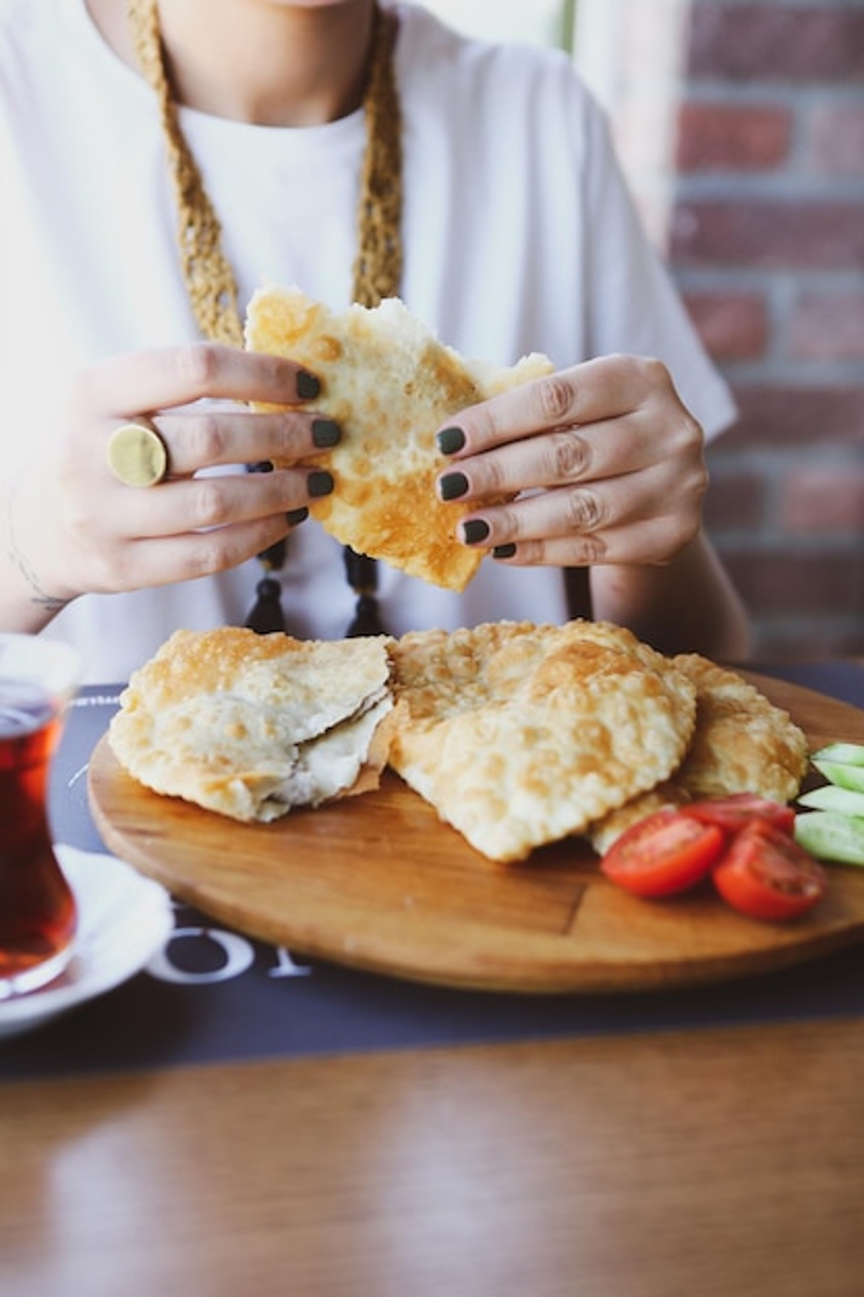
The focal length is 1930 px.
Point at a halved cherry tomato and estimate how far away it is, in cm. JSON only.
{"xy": [664, 854], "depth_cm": 65.5}
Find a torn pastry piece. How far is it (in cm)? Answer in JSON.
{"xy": [384, 423], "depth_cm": 78.1}
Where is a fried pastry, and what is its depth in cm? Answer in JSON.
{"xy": [535, 728], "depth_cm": 70.8}
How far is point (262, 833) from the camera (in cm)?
70.0
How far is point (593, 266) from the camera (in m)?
1.162
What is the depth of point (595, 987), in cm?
63.3
